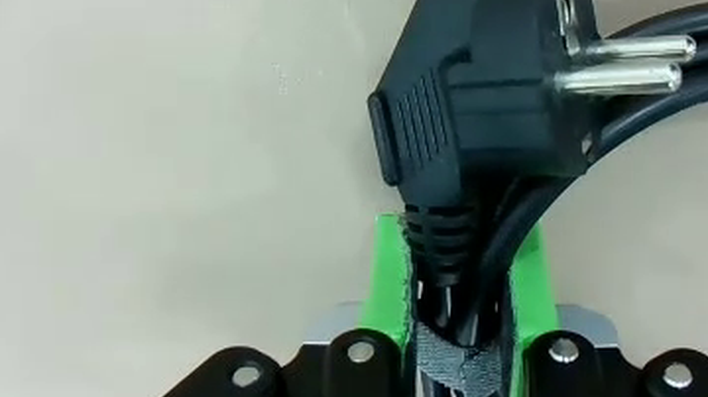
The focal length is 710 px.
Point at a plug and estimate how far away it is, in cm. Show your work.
Pixel: (500, 67)
Endpoints: (416, 2), (572, 176)
Size in pixels = sqrt((572 - 416)**2 + (176 - 2)**2) = 234 px
Physical size ~ 3.9 cm
Distance = focal length * physical size / size in pixels = 710 * 3.9 / 234 = 11.8 cm
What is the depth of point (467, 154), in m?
0.117
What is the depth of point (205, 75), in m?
0.162
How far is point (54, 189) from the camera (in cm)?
18.0
